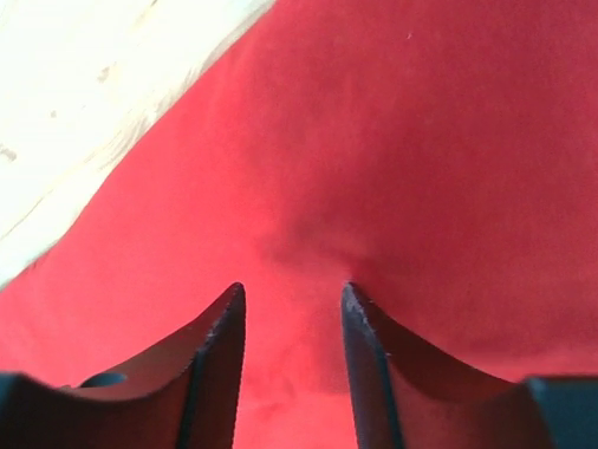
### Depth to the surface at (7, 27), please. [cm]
The camera is 19.9 centimetres from the surface at (7, 27).

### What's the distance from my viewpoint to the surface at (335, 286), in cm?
The surface at (335, 286) sits about 15.7 centimetres away.

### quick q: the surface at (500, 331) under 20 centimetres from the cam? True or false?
True.

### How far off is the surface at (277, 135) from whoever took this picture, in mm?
I'd estimate 145 millimetres.

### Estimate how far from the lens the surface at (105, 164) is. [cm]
The camera is 20.1 centimetres from the surface at (105, 164).

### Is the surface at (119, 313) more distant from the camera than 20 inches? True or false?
False.

